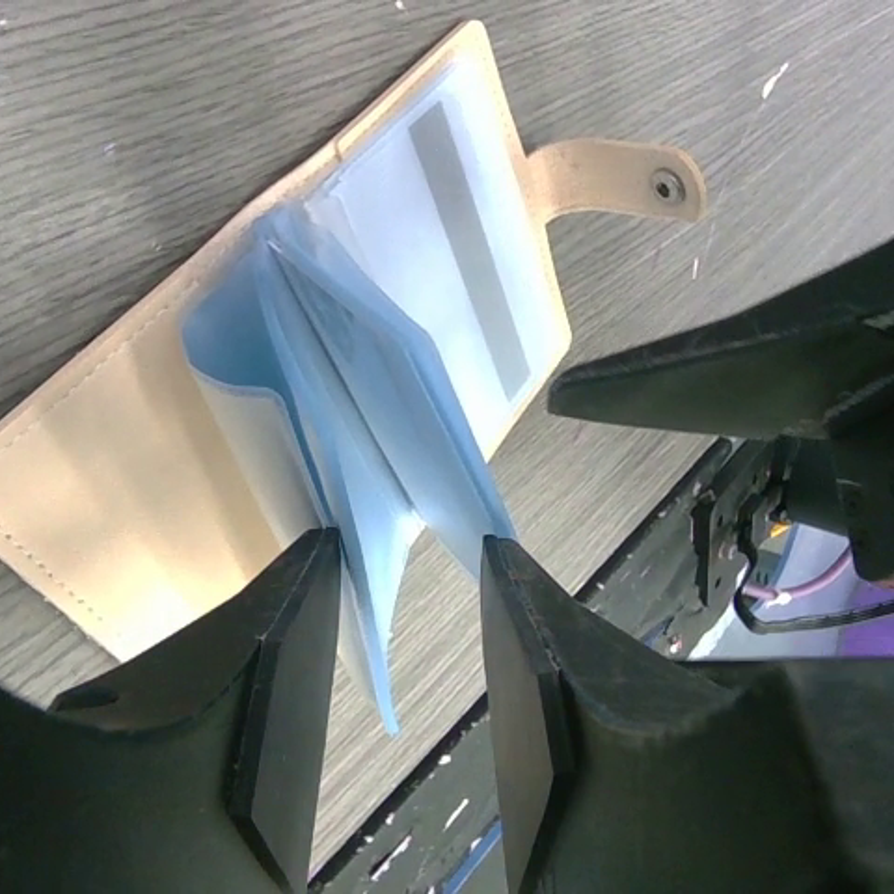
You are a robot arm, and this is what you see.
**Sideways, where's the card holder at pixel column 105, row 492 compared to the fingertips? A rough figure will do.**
left 2 in

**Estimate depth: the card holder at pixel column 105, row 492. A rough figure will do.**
about 6 in

